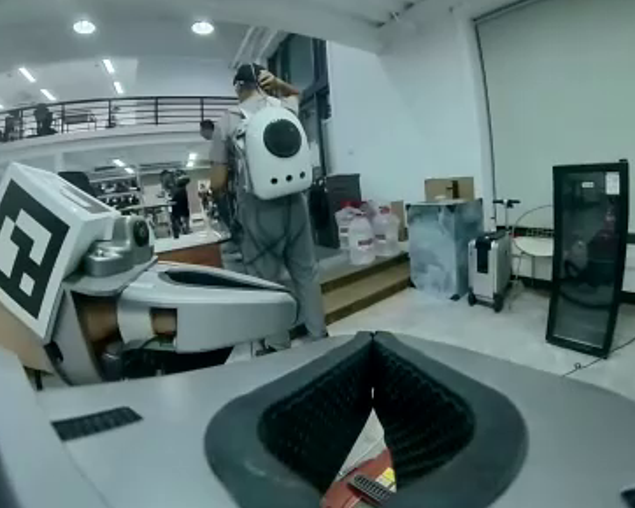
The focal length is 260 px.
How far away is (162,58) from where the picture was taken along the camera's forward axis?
5452 mm

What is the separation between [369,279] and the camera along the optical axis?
2.580 meters

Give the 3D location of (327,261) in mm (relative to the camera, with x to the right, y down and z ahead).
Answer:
(98, 85, 2787)

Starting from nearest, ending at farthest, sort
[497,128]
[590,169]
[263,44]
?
1. [590,169]
2. [497,128]
3. [263,44]

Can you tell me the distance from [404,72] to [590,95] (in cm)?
196.8

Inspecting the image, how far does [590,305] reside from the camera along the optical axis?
976mm

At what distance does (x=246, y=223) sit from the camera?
1.447 metres

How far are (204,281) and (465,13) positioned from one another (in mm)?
3069

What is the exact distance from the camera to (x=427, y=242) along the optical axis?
2177 mm

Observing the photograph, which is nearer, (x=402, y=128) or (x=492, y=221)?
(x=492, y=221)

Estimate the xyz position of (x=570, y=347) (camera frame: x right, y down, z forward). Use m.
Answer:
(1.421, 0.636, 1.103)

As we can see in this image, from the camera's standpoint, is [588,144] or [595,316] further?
[588,144]

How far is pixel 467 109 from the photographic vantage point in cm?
195.9

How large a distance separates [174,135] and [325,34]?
5623 millimetres

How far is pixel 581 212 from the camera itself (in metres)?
0.915

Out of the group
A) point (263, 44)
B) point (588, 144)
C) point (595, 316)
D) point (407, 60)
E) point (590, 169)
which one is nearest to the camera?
point (590, 169)

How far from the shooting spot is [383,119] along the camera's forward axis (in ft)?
9.631

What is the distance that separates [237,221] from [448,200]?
173.9cm

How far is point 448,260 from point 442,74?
6.161 ft

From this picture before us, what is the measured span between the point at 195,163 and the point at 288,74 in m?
3.379

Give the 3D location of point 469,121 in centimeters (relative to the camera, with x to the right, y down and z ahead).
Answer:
(139.7, -122.1, 198.2)

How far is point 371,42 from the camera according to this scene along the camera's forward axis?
2463 mm

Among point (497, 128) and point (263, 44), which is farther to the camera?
point (263, 44)
